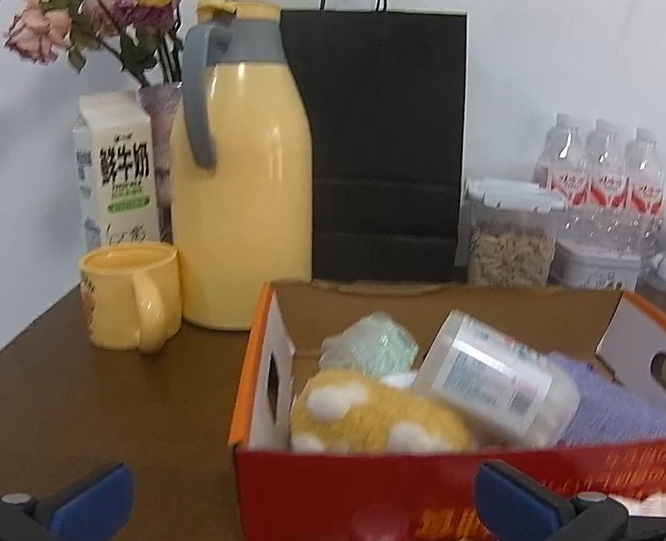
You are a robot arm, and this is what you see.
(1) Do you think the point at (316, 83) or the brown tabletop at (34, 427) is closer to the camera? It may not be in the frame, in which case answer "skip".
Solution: the brown tabletop at (34, 427)
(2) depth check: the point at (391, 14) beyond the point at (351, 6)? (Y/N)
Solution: N
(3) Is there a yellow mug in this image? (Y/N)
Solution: Y
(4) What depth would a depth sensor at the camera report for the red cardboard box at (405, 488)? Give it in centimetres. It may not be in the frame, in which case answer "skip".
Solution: about 22.8 cm
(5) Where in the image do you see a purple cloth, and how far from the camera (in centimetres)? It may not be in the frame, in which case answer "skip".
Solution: (622, 413), 29.1 cm
